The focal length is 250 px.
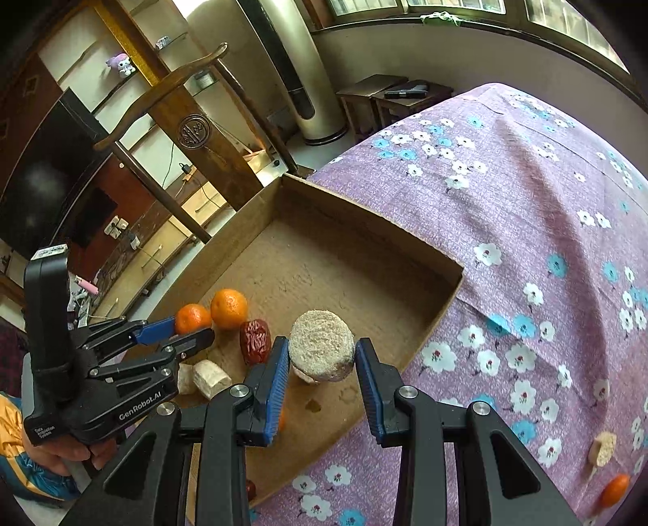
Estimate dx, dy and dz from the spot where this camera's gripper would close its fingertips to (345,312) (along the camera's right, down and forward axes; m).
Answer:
(0.019, -0.010, 0.070)

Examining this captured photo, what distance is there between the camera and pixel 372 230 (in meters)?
0.203

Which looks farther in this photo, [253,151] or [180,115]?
[253,151]

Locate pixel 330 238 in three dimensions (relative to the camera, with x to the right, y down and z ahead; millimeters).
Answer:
(9, -38, 234)

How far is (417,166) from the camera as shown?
255 mm

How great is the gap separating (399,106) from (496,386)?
1.140 m

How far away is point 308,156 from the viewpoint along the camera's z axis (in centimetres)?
168.3

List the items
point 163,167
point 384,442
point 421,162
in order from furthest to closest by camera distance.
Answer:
point 163,167 → point 421,162 → point 384,442

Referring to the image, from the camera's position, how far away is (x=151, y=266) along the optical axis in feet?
4.839

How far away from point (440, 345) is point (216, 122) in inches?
79.19

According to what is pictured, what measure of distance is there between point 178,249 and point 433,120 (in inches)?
67.34

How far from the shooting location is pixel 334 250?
8.93 inches

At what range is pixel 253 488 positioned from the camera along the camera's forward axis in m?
0.142

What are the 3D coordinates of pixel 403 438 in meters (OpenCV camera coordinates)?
(0.027, 0.051, 0.065)

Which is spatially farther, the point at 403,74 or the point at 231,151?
the point at 403,74

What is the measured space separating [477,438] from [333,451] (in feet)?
0.446

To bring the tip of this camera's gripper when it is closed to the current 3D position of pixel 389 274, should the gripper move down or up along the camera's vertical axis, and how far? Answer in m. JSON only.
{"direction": "up", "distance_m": 0.041}

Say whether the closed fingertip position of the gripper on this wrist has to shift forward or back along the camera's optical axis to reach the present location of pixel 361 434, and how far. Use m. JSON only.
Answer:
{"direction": "forward", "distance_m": 0.025}

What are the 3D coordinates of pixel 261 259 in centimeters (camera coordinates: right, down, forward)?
(-6.0, -2.0, 25.0)

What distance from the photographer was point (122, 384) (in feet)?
0.345

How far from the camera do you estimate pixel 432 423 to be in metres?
0.061

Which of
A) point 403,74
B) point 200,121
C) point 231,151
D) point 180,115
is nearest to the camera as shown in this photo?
point 180,115

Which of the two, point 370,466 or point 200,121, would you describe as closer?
point 370,466

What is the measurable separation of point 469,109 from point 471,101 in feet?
0.121

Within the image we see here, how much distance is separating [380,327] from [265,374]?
0.385 ft

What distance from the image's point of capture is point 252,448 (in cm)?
16.8

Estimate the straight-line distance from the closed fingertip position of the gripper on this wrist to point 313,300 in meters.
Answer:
0.085
